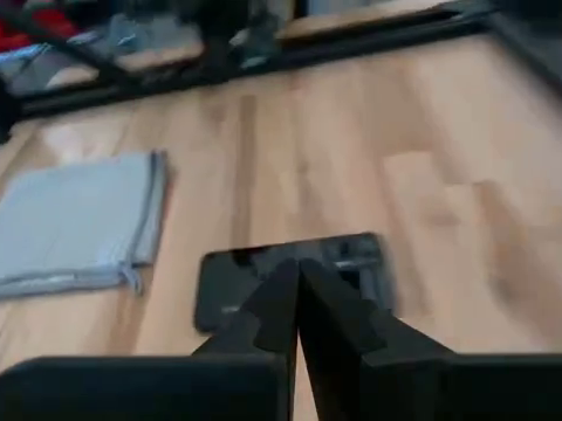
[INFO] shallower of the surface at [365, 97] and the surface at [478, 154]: The surface at [478, 154].
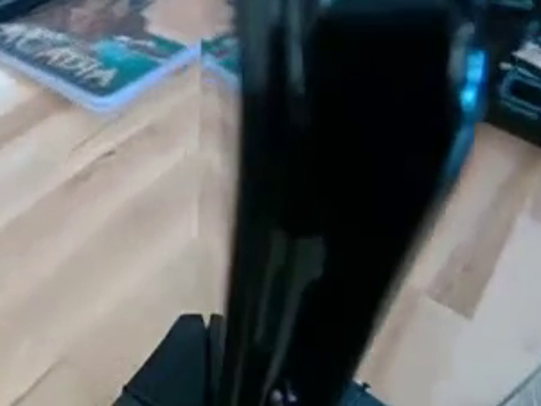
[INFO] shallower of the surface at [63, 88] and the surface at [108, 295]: The surface at [108, 295].
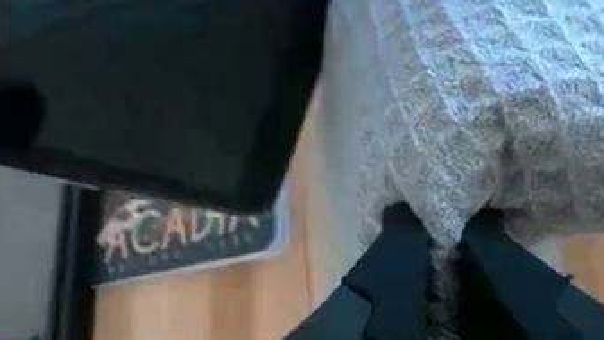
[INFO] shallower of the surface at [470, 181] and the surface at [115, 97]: The surface at [470, 181].
